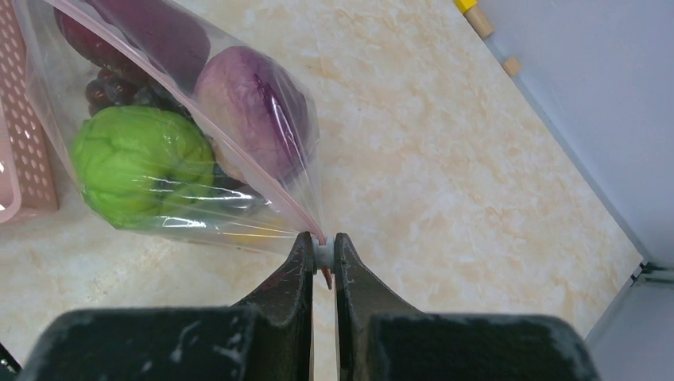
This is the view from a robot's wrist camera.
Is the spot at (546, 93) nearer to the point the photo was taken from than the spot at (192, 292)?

No.

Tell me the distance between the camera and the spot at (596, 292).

52.3 cm.

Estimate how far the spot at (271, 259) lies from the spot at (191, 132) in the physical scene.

26.0 cm.

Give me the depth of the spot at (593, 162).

55.3 cm.

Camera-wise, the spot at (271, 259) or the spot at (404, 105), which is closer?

The spot at (271, 259).

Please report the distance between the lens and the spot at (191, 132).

16.9 cm.

